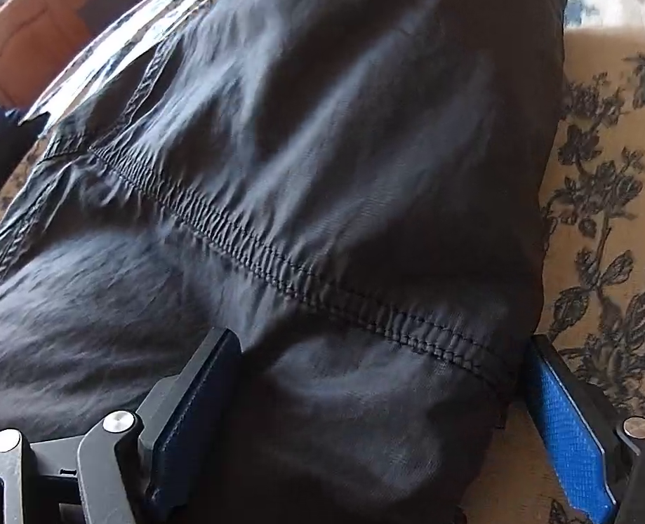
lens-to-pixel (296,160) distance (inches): 5
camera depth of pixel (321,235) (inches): 4
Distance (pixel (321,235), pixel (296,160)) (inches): 1
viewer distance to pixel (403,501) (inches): 3
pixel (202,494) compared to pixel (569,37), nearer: pixel (202,494)
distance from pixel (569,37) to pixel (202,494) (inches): 10
